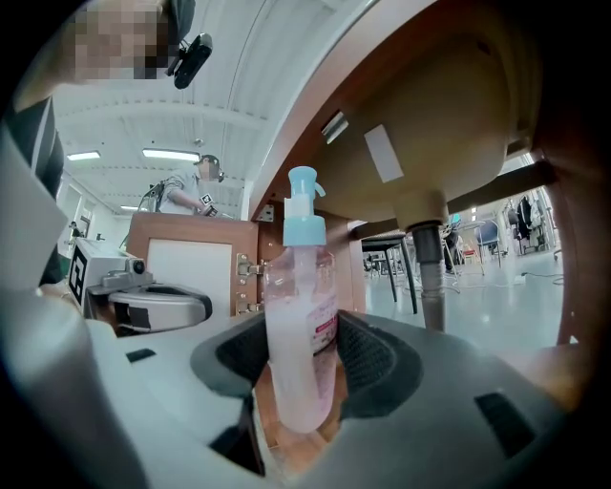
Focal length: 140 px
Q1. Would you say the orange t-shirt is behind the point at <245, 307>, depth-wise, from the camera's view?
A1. This photo doesn't show any orange t-shirt.

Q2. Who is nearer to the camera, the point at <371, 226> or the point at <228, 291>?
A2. I'd say the point at <228, 291>.

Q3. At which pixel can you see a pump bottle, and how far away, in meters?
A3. <300, 286>, 0.074 m

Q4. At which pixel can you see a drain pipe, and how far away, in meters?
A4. <431, 257>, 0.151 m

